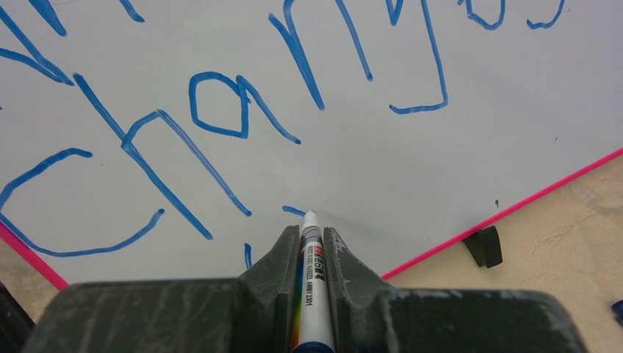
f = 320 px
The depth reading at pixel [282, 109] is 17.2 centimetres.
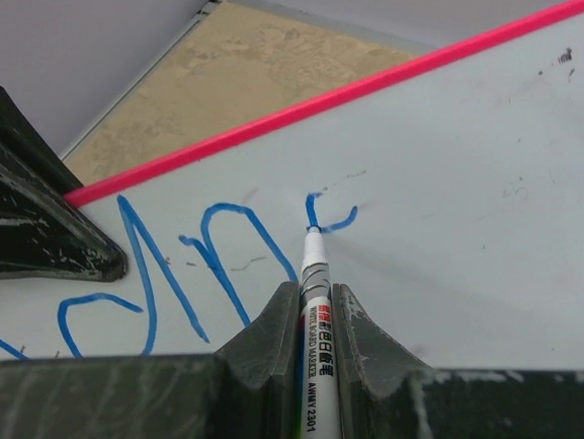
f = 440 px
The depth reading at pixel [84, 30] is 60.3 centimetres.
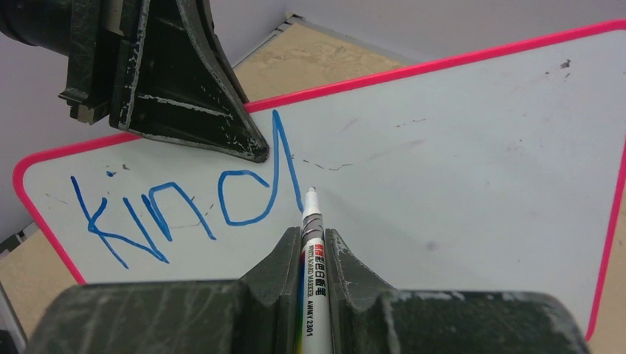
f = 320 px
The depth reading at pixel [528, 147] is 22.4 centimetres.
